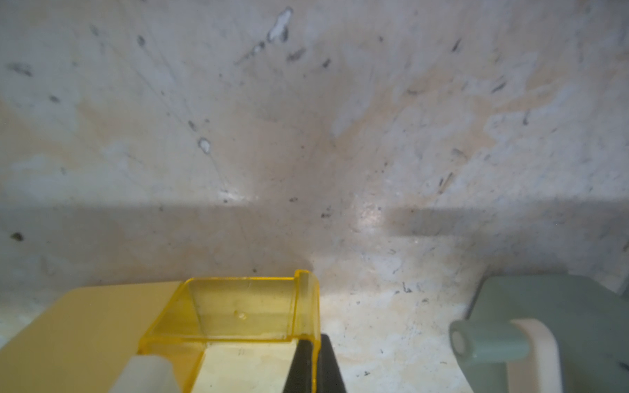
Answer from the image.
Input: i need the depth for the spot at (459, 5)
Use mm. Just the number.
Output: 68
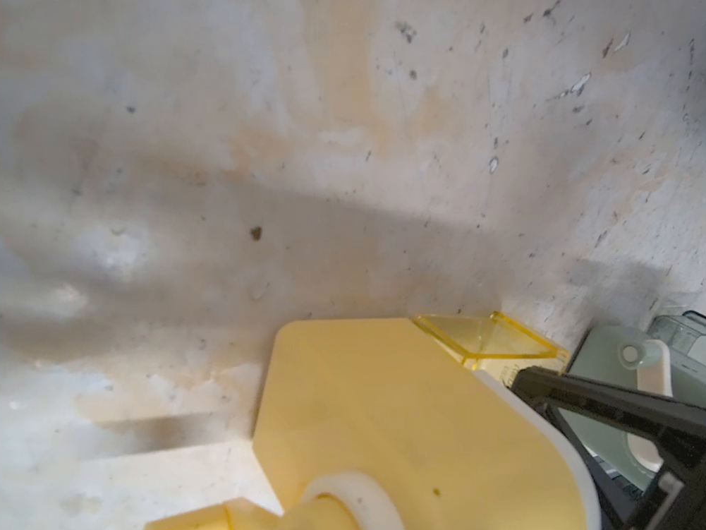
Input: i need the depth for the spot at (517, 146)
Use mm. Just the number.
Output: 162
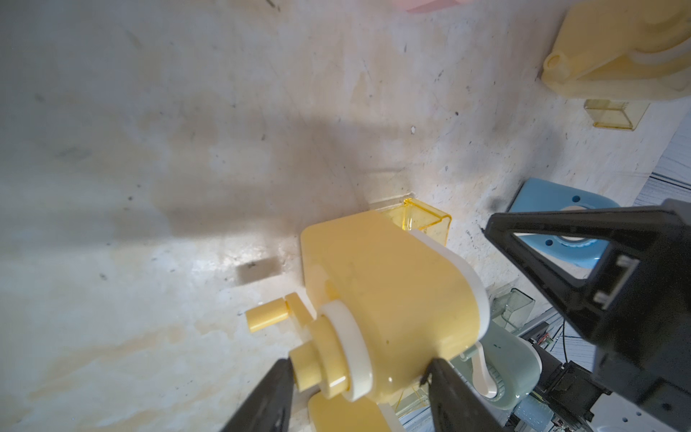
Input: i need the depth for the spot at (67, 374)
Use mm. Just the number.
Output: 106
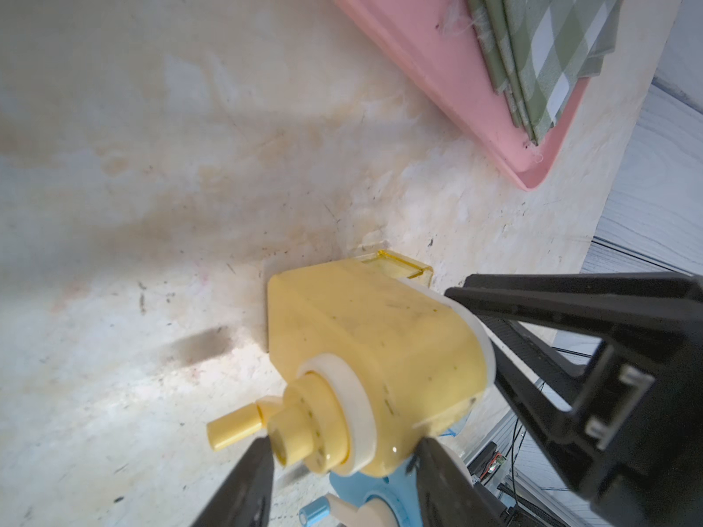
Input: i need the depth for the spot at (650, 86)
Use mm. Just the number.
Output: 454
